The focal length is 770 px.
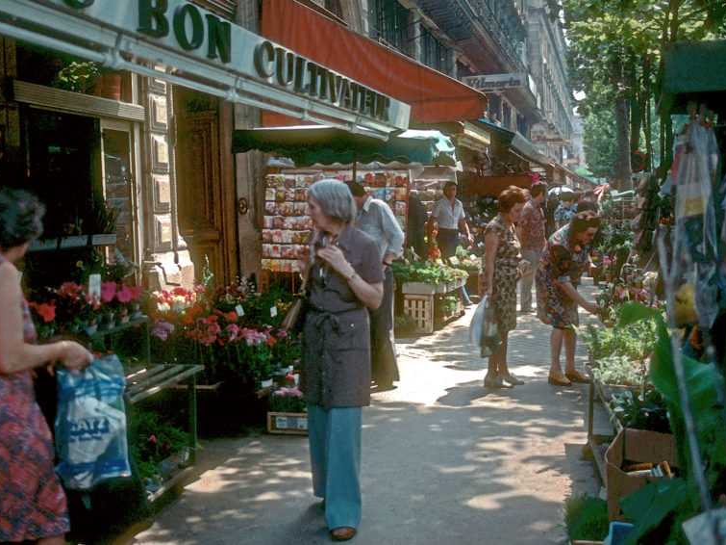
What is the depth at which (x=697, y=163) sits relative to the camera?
9.98 ft

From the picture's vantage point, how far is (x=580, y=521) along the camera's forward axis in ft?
11.5

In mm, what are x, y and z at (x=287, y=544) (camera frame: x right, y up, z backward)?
(-396, -1415, -4015)

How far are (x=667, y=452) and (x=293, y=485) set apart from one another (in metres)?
2.25

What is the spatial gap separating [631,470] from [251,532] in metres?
2.02

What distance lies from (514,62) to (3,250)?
121 ft

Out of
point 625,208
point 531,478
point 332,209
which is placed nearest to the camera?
point 332,209

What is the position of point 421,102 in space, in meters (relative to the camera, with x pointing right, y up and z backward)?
(0.62, 1.80, -8.19)

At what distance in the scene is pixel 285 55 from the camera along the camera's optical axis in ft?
15.8

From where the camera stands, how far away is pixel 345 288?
4129 millimetres

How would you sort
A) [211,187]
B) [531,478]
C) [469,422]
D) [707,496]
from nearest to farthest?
[707,496] < [531,478] < [469,422] < [211,187]

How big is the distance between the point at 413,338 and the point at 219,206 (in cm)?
305

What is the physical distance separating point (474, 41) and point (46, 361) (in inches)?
957

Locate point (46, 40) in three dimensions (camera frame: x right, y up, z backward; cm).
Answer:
(-127, 93, -309)

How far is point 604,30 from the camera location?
10.5 meters

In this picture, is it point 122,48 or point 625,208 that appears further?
point 625,208

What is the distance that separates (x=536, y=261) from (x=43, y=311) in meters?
8.76

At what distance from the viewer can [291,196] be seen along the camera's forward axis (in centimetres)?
1022

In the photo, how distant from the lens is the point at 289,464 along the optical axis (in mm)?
5250

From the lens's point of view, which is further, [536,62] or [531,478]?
[536,62]

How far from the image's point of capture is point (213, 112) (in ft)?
31.5

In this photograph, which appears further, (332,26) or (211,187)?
(211,187)

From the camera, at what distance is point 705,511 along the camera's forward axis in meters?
2.01
